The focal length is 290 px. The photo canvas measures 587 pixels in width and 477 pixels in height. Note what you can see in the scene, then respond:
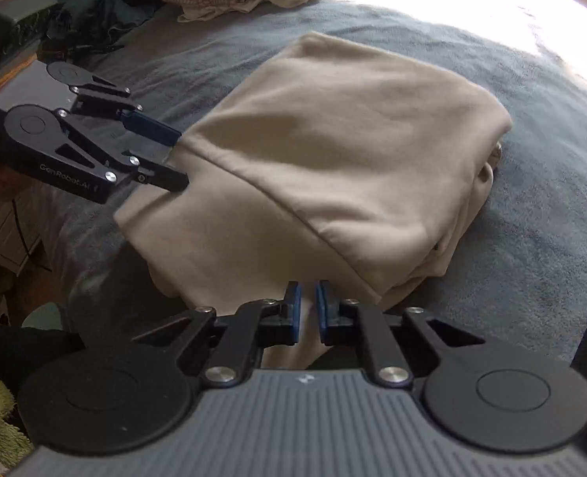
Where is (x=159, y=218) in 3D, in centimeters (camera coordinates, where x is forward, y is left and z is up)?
(17.8, 8.7, 1.2)

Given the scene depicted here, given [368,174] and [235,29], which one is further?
[235,29]

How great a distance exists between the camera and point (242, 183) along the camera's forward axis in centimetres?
17.7

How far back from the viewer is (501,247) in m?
0.182

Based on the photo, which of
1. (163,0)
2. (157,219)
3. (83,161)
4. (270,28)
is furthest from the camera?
(163,0)

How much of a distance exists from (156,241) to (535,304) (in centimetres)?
26.5

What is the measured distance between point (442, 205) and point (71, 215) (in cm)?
37.6

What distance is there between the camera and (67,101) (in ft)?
0.469

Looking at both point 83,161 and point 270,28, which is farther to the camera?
point 270,28

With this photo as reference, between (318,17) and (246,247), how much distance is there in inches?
17.22

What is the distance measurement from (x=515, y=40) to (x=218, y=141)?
505 mm

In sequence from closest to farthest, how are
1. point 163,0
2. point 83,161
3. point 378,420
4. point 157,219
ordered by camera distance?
point 378,420 < point 83,161 < point 157,219 < point 163,0

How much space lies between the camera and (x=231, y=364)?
0.205 ft

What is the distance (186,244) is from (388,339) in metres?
0.135

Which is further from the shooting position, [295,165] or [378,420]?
[295,165]

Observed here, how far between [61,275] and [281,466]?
33.3 cm

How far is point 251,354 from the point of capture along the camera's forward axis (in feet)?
0.227

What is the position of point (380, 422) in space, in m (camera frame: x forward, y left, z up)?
(0.045, -0.016, -0.035)

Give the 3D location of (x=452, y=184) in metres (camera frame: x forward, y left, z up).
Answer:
(0.151, -0.092, 0.031)

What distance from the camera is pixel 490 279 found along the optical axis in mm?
175

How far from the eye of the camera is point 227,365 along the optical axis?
0.062 m

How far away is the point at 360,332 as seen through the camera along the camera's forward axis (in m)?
0.080

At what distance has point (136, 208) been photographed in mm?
183
